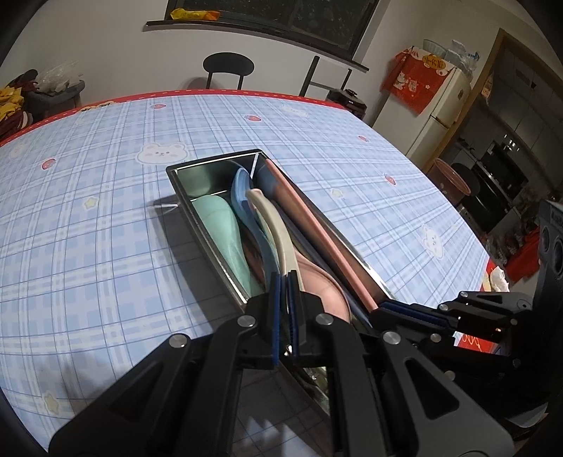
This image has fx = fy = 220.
For this image, determine the depth of the fridge at (443, 105). Answer in centimeters.
109.3

So how far away from us is the chopstick at (314, 220) in this picture? Answer in centimeters.
16.6

What's the camera's distance to the black chair at (228, 66)? Answer in centimeters.
79.3

depth from camera for the cream spoon at (272, 225)
Answer in centimeters.
14.1

What's the straight distance from the cream spoon at (272, 225) over to the long metal tray at (211, 163)? Answer in centimeters.
8.5

How far away from the viewer does pixel (280, 108) sit? Answer in centimeters.
42.8

What's nearer the camera in this picture, pixel (107, 142) or the green spoon at (218, 228)?
green spoon at (218, 228)

